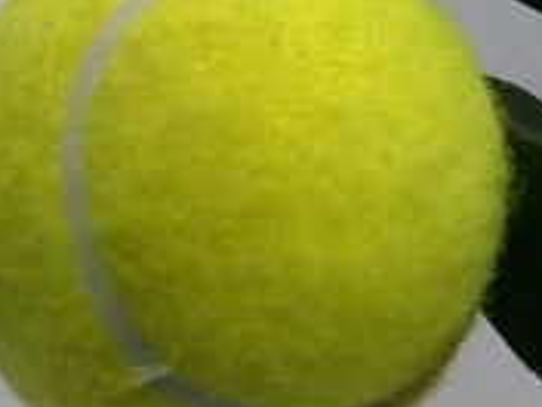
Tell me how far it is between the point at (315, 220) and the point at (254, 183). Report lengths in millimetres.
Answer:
7 millimetres
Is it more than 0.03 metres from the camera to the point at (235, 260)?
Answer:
Yes
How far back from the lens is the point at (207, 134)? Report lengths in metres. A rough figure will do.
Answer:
0.06 metres
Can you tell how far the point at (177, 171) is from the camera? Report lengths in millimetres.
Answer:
64 millimetres
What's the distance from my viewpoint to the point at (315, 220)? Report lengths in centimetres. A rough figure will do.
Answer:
7 centimetres
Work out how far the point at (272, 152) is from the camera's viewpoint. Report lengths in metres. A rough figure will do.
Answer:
0.07 metres
